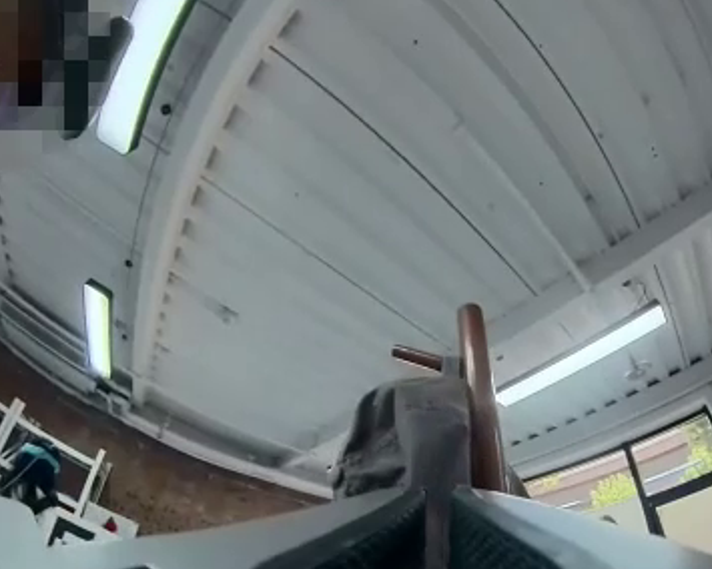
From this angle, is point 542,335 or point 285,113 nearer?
point 285,113

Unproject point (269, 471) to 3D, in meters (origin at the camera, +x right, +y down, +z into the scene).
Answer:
(-1.229, 2.343, 3.568)

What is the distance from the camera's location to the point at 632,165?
1102 mm

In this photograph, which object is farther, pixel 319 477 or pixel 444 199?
pixel 319 477

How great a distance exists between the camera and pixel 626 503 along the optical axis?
1724 mm

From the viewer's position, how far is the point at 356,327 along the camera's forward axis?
2.139 meters

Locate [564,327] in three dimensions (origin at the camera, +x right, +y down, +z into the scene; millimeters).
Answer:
(1446, 266, 1794)

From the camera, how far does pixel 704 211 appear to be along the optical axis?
930mm

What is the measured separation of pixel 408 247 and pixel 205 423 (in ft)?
11.384

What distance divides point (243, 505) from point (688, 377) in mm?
5358

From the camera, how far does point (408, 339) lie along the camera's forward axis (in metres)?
2.130

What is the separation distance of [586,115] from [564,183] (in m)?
0.344

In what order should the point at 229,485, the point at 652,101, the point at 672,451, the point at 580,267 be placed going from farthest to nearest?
the point at 229,485, the point at 672,451, the point at 580,267, the point at 652,101

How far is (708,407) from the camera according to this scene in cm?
147.1

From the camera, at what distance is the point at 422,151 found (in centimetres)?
137.1

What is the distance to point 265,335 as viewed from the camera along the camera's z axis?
7.729ft

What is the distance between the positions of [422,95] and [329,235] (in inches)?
33.26

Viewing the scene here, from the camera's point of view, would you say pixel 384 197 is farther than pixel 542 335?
No

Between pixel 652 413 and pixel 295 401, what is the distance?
3640 mm

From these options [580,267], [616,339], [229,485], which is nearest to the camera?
[616,339]

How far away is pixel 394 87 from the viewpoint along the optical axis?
48.44 inches

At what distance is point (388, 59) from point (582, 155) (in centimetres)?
97.3

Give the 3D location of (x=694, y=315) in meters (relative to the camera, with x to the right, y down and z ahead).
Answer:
(2.561, 0.120, 1.437)
